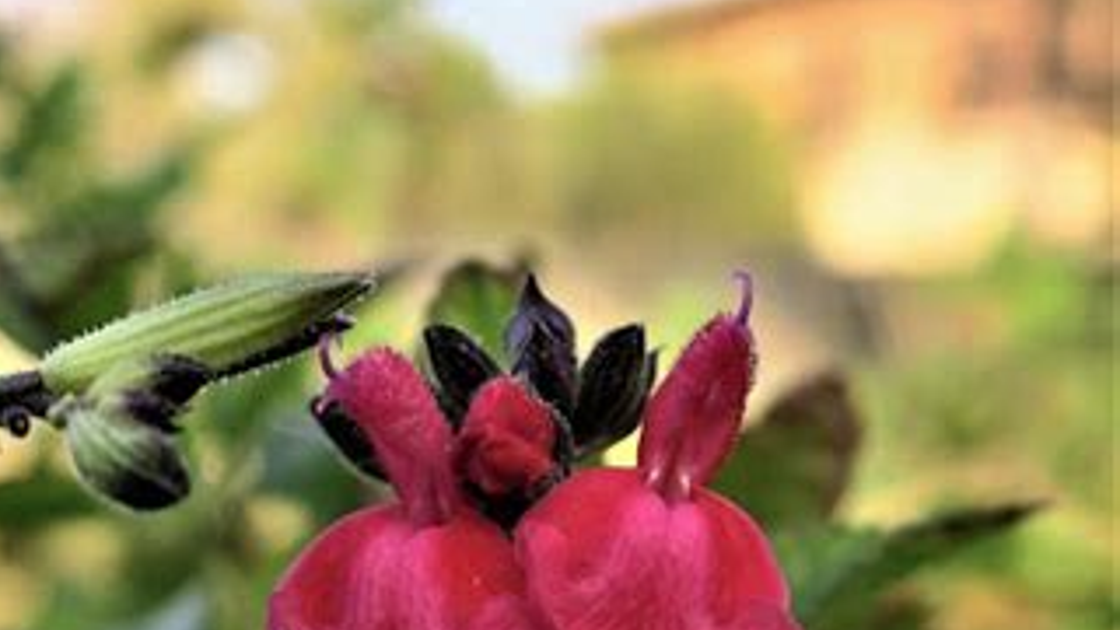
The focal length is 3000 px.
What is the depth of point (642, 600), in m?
0.146
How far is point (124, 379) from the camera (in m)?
0.144
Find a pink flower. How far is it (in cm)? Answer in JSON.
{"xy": [673, 582], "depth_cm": 14.6}
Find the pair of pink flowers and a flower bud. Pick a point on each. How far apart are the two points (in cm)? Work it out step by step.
Pair of pink flowers: at (540, 593), depth ≈ 14.6 cm
Flower bud: at (211, 327), depth ≈ 14.8 cm
Gap across the image ≈ 2.1 cm
Depth gap = 14.8 - 14.6 = 0.2 cm
Total distance = sqrt(gap across the image^2 + depth gap^2) = sqrt(2.1^2 + 0.2^2) = 2.1 cm
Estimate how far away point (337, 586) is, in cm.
15.4
